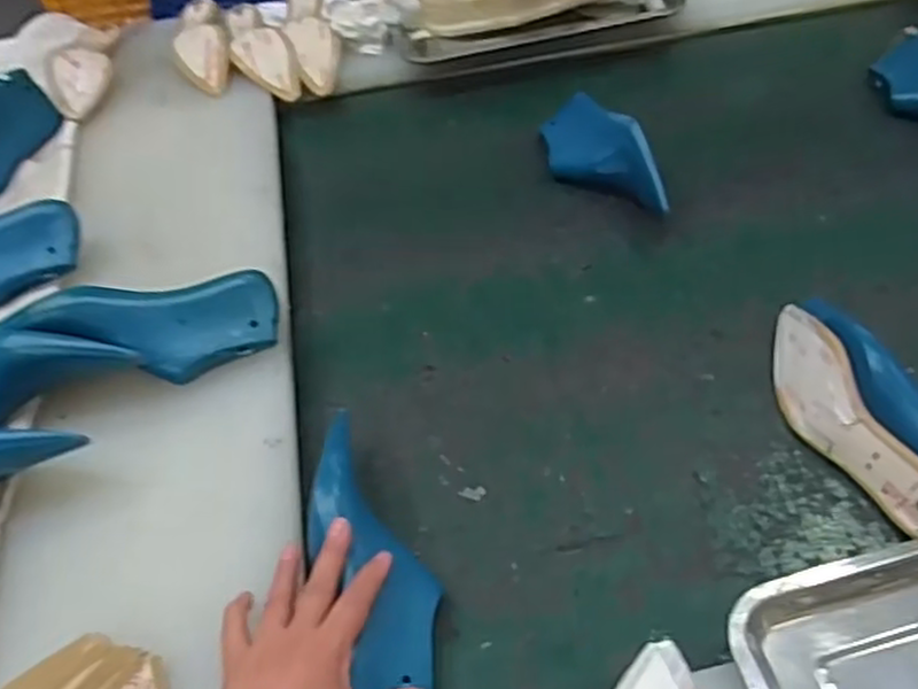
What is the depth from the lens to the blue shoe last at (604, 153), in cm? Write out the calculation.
Opposite edges: (541, 128), (669, 210)
Physical size across the view ~ 16.9 cm
Size in the image = sqrt((669 - 541)**2 + (210 - 128)**2) = 152 px
Focal length ~ 810 px
Distance = focal length * physical size / size in the image = 810 * 16.9 / 152 = 90.1 cm
